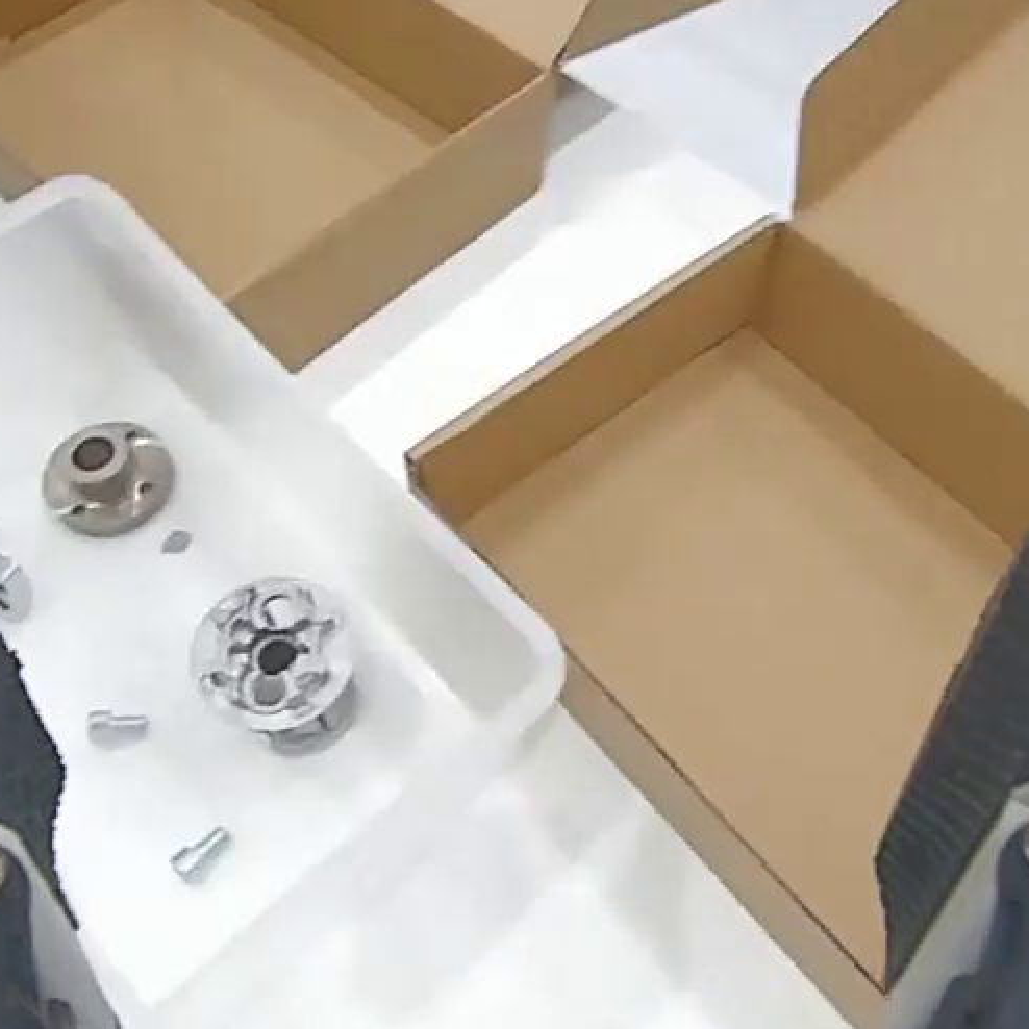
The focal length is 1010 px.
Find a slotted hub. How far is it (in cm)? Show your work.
Location: (275, 657)
Edge pixels: (258, 582), (286, 746)
Span in the image = √((286 − 258)² + (746 − 582)²) = 166 px
Physical span ≈ 6.2 cm
Distance from the camera = focal length × physical span / span in the image = 1010 × 6.2 / 166 = 37.7 cm
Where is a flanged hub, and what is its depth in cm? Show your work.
Location: (111, 482)
Edge pixels: (63, 523), (150, 436)
Span in the image = √((150 − 63)² + (523 − 436)²) = 123 px
Physical span ≈ 5.1 cm
Distance from the camera = focal length × physical span / span in the image = 1010 × 5.1 / 123 = 41.9 cm
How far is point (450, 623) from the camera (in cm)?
37.9
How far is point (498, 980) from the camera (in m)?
0.353
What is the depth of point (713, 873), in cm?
37.0
